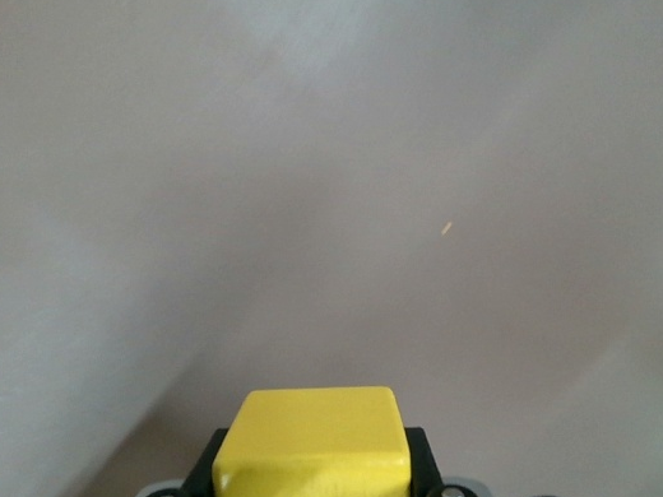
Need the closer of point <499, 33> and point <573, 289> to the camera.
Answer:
Point <499, 33>.
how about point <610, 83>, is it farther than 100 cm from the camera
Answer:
No.
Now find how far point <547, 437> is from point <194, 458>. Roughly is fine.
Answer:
36 cm.
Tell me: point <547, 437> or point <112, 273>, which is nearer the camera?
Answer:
Point <112, 273>.
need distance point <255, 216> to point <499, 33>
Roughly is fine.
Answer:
24 cm.
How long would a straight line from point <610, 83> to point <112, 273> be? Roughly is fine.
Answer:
45 cm.
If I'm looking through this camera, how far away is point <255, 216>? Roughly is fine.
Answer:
41 cm.
